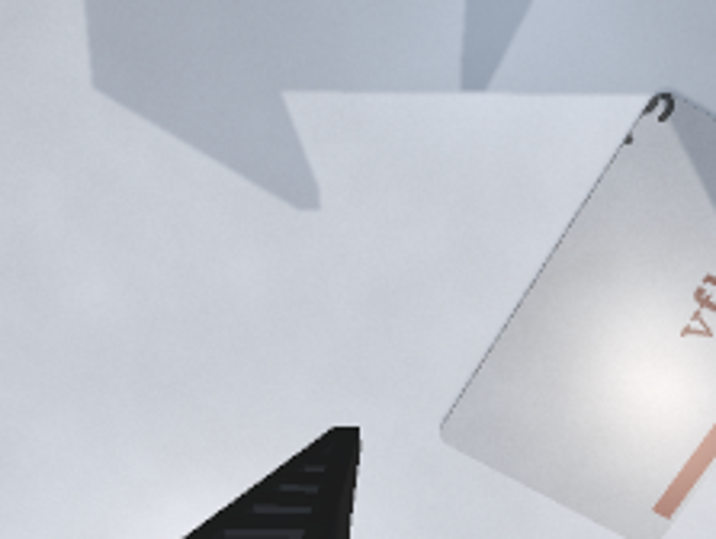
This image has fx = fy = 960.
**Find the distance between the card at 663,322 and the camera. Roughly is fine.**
Roughly 0.19 metres.

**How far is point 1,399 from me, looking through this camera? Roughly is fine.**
The camera is 0.21 metres from point 1,399.

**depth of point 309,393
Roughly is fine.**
Roughly 0.21 metres from the viewpoint.

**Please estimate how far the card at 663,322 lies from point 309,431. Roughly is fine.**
Close to 0.08 metres.

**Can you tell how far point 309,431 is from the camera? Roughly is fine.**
It's roughly 0.21 metres from the lens.

